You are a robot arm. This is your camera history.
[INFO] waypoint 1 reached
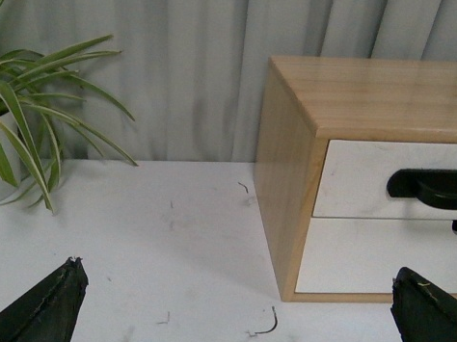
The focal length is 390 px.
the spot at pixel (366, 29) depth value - 0.598 m.
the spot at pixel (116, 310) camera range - 0.396 m.
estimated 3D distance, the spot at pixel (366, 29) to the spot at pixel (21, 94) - 0.525 m.
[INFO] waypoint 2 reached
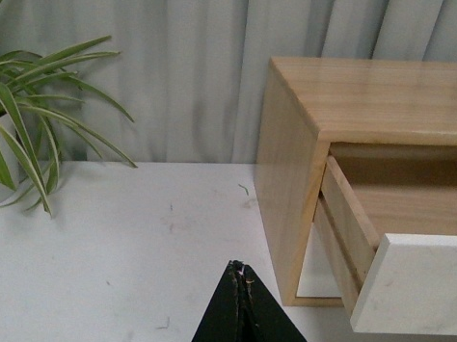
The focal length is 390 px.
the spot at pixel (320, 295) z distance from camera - 0.412 m.
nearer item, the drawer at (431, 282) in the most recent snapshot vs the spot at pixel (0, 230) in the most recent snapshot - The drawer at (431, 282) in the most recent snapshot.
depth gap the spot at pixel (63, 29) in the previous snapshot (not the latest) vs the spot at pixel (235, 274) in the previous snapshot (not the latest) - 0.107 m.
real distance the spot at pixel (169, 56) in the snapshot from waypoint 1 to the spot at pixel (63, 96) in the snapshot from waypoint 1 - 0.179 m.
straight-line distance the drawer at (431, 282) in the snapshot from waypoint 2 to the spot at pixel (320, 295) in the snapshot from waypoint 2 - 0.192 m.
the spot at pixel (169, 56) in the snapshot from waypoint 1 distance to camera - 0.591 m.
